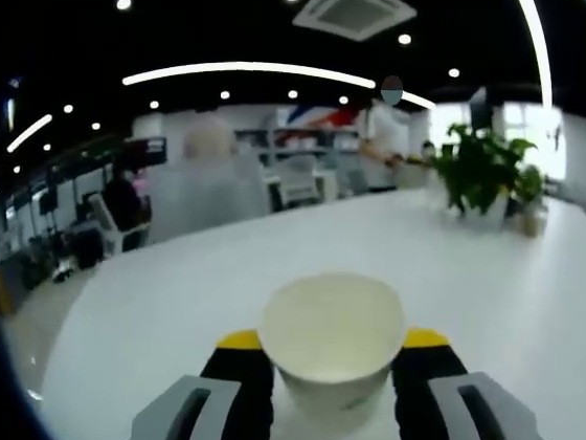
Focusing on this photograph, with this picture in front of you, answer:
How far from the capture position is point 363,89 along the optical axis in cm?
550.8

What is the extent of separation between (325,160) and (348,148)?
812 mm

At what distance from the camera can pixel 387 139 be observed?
127.3cm

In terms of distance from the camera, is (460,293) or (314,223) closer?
(460,293)

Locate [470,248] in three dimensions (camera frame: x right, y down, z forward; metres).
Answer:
(0.383, 0.058, 0.371)

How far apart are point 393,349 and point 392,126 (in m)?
1.492

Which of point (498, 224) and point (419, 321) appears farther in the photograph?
point (498, 224)

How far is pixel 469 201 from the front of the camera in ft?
1.503

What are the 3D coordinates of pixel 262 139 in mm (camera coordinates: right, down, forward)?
(-748, -1842, 4912)

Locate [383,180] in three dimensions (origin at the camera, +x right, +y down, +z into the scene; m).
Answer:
(0.568, -0.256, 1.322)

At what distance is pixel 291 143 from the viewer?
17.044 feet

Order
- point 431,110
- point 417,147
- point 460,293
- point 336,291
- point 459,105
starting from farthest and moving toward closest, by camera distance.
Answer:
point 417,147 > point 431,110 > point 459,105 > point 460,293 > point 336,291

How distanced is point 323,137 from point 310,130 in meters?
0.423

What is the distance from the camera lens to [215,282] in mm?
387

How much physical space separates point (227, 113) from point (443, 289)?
5236mm

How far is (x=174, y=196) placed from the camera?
2.342ft

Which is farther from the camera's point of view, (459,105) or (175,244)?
(459,105)

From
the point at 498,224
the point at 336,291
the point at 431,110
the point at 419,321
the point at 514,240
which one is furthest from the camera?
the point at 431,110

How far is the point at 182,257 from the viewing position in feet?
1.721

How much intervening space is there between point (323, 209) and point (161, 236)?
618mm

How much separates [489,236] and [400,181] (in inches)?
35.02

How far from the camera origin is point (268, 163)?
5014 mm

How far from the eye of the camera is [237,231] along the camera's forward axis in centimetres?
70.0
